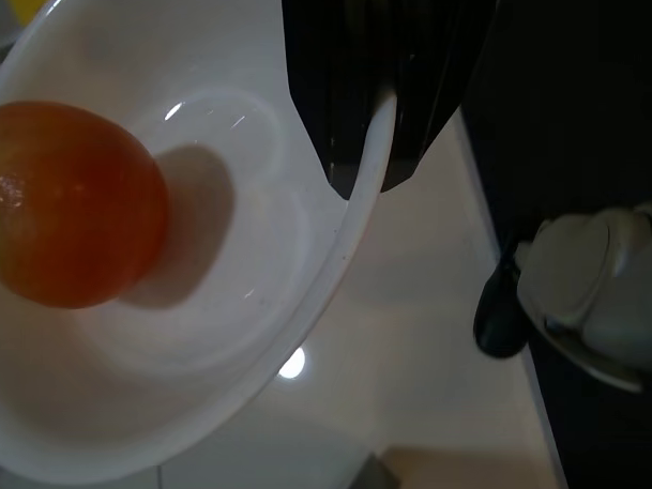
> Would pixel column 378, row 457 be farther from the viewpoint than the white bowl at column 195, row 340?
yes
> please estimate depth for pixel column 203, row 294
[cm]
13.7
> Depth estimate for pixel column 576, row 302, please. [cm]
29.2
